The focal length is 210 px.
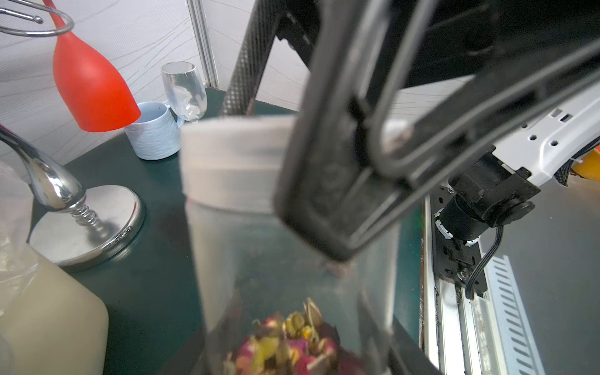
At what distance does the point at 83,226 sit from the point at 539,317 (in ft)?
2.207

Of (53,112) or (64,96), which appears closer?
(64,96)

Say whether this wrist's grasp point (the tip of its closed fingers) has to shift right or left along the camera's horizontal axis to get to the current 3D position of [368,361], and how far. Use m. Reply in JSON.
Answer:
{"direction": "right", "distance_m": 0.023}

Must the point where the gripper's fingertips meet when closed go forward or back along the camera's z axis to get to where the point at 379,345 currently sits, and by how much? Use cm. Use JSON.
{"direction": "back", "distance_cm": 3.2}

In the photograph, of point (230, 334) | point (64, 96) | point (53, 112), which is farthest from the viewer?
point (53, 112)

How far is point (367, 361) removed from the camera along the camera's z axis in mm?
66

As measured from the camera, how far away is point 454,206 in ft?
1.128

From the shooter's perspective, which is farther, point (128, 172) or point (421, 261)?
point (128, 172)

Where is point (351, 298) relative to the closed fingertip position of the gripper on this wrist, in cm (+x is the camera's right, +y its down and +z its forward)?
(1.9, -1.3, -2.4)

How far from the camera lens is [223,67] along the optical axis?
2.393 ft

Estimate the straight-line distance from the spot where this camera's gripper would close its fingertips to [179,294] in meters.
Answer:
0.270

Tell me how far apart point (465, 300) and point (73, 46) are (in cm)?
62.3

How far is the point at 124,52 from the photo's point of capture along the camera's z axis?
1.650 ft

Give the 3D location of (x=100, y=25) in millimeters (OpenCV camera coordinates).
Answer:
(-420, -312, 448)

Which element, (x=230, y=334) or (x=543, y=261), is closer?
(x=230, y=334)

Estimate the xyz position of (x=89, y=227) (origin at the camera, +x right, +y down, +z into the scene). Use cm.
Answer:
(-31.5, 6.6, 31.8)

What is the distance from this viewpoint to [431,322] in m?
0.284

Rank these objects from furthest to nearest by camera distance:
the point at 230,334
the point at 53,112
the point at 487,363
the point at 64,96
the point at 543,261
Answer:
the point at 53,112
the point at 543,261
the point at 64,96
the point at 487,363
the point at 230,334

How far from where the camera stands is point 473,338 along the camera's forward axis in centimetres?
27.4

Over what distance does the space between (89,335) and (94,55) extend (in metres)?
0.321

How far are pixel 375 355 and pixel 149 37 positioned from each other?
0.748m

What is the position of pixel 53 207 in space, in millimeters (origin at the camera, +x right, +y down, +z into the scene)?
(-305, 31, 263)

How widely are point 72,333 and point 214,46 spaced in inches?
29.74

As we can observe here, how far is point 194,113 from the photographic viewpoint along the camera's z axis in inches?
16.38

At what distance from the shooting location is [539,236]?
38.3 centimetres

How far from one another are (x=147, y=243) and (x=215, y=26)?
2.086ft

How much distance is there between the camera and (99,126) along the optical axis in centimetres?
30.4
